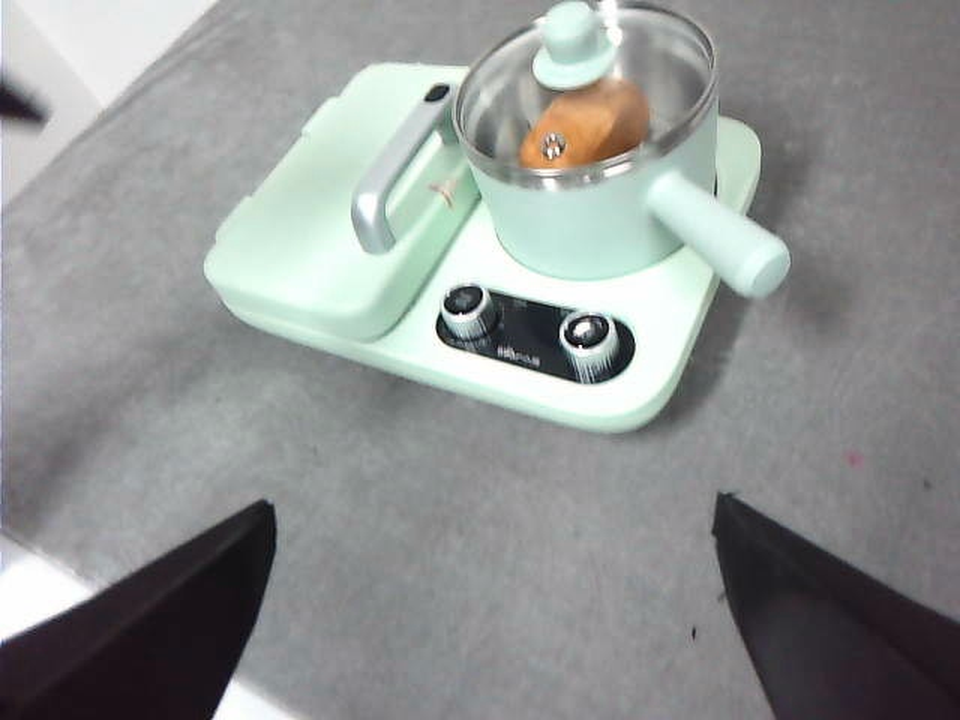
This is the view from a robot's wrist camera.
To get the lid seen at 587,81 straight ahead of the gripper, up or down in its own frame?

Up.

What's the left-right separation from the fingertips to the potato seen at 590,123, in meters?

0.057 meters right.

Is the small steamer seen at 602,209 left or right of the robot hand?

Right.

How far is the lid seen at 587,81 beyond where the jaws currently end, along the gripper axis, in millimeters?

Roughly 306 millimeters.

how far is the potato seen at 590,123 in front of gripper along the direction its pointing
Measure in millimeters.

Roughly 311 millimeters.

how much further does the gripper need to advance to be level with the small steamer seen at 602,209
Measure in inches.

Roughly 11.0 inches.

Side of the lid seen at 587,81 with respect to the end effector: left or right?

Right.

